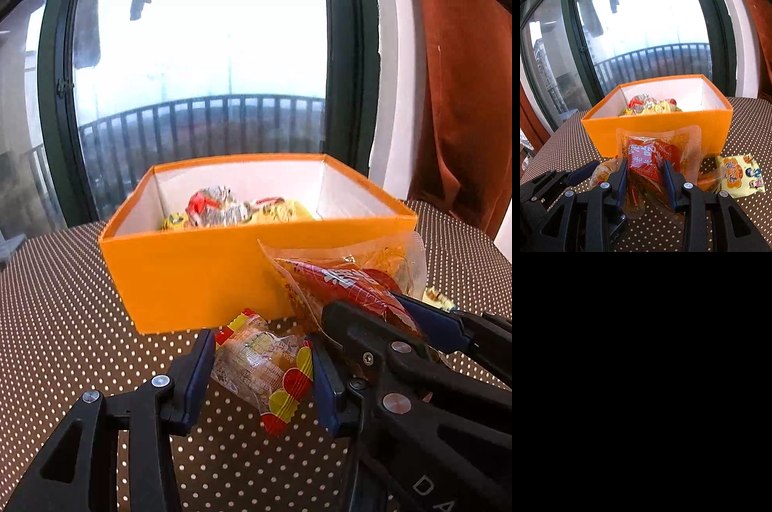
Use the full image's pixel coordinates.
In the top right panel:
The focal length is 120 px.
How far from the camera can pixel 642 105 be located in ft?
1.07

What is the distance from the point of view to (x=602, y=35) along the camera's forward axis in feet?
1.73

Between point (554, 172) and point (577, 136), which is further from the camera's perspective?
point (577, 136)

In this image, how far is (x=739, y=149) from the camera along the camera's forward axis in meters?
0.22

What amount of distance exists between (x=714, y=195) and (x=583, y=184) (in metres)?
0.28

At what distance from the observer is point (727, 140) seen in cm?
24.8

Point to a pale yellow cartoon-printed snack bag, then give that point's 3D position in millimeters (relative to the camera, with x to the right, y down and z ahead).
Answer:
(740, 174), at (167, 83, 149)

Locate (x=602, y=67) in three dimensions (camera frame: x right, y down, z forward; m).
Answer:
(-0.278, -0.375, 0.665)

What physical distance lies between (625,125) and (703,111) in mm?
133

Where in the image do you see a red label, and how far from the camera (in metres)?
(653, 155), 0.113 metres

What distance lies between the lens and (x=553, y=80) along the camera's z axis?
884mm

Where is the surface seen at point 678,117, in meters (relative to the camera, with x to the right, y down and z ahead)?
(0.049, -0.014, 0.177)

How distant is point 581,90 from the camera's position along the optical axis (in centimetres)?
88.9

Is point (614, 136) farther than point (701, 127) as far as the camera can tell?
Yes

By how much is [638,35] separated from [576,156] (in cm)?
63.4

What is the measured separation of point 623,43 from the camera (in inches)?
21.65

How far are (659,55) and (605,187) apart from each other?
2.155 feet

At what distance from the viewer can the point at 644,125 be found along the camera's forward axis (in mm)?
201

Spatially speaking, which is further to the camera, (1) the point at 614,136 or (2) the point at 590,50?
(2) the point at 590,50

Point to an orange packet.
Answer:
[707, 178]
